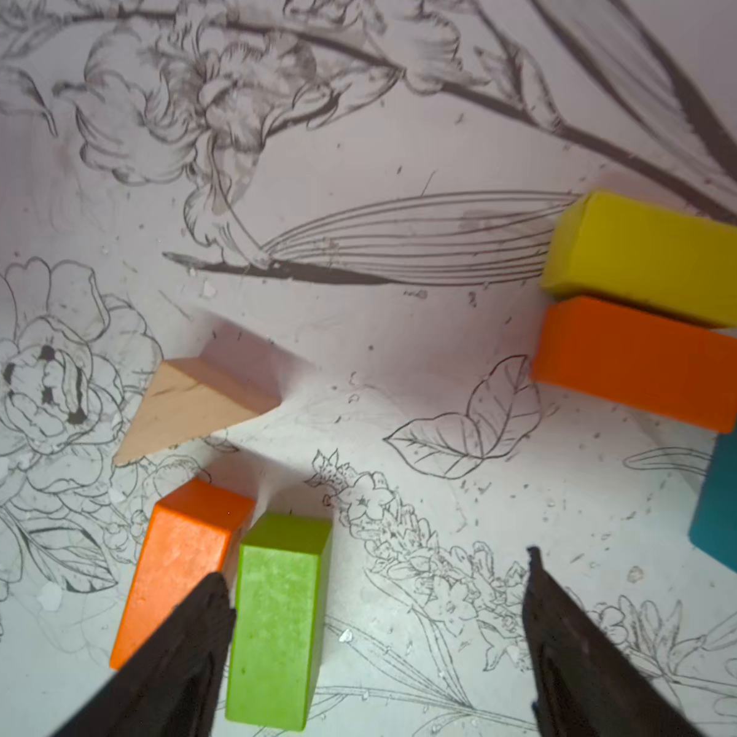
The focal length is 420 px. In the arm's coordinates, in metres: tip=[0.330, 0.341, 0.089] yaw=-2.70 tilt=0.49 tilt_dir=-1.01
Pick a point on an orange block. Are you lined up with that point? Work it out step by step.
Orange block: pixel (648, 362)
Where the gripper would land: (387, 496)
Gap right in the picture ≈ 0.090 m
Gap up in the picture ≈ 0.053 m
Picture right, in the arm's axes = (cos(yaw), sin(yaw)) = (cos(-2.70), sin(-2.70)) = (-0.904, -0.427)
Picture up, in the arm's axes = (-sin(yaw), cos(yaw)) = (0.427, -0.904)
Move = gap right * picture right + gap up * picture up = 0.090 * (-0.904, -0.427) + 0.053 * (0.427, -0.904) = (-0.059, -0.086) m
New position = tip + move = (0.330, 0.341) + (-0.059, -0.086) = (0.271, 0.255) m
Distance to move = sqrt((-0.059)^2 + (-0.086)^2) = 0.104 m
Lined up (within 0.02 m)? 0.104 >= 0.02, so no
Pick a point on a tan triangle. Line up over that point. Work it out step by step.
Tan triangle: pixel (194, 400)
Where the gripper would land: (387, 496)
Gap right in the picture ≈ -0.067 m
Gap up in the picture ≈ 0.038 m
Picture right, in the arm's axes = (cos(yaw), sin(yaw)) = (cos(-2.70), sin(-2.70)) = (-0.904, -0.427)
Picture up, in the arm's axes = (-sin(yaw), cos(yaw)) = (0.427, -0.904)
Move = gap right * picture right + gap up * picture up = -0.067 * (-0.904, -0.427) + 0.038 * (0.427, -0.904) = (0.077, -0.006) m
New position = tip + move = (0.330, 0.341) + (0.077, -0.006) = (0.407, 0.335) m
Distance to move = sqrt(0.077^2 + (-0.006)^2) = 0.077 m
Already lined up (within 0.02 m)? 0.077 >= 0.02, so no
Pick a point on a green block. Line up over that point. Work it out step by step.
Green block: pixel (284, 559)
Where the gripper would land: (387, 496)
Gap right in the picture ≈ -0.035 m
Gap up in the picture ≈ -0.013 m
Picture right, in the arm's axes = (cos(yaw), sin(yaw)) = (cos(-2.70), sin(-2.70)) = (-0.904, -0.427)
Picture up, in the arm's axes = (-sin(yaw), cos(yaw)) = (0.427, -0.904)
Move = gap right * picture right + gap up * picture up = -0.035 * (-0.904, -0.427) + (-0.013) * (0.427, -0.904) = (0.026, 0.027) m
New position = tip + move = (0.330, 0.341) + (0.026, 0.027) = (0.356, 0.368) m
Distance to move = sqrt(0.026^2 + 0.027^2) = 0.037 m
Already lined up (within 0.02 m)? 0.037 >= 0.02, so no
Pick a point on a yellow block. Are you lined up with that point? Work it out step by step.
Yellow block: pixel (648, 257)
Where the gripper would land: (387, 496)
Gap right in the picture ≈ 0.089 m
Gap up in the picture ≈ 0.085 m
Picture right, in the arm's axes = (cos(yaw), sin(yaw)) = (cos(-2.70), sin(-2.70)) = (-0.904, -0.427)
Picture up, in the arm's axes = (-sin(yaw), cos(yaw)) = (0.427, -0.904)
Move = gap right * picture right + gap up * picture up = 0.089 * (-0.904, -0.427) + 0.085 * (0.427, -0.904) = (-0.044, -0.115) m
New position = tip + move = (0.330, 0.341) + (-0.044, -0.115) = (0.286, 0.226) m
Distance to move = sqrt((-0.044)^2 + (-0.115)^2) = 0.123 m
Lined up (within 0.02 m)? 0.123 >= 0.02, so no
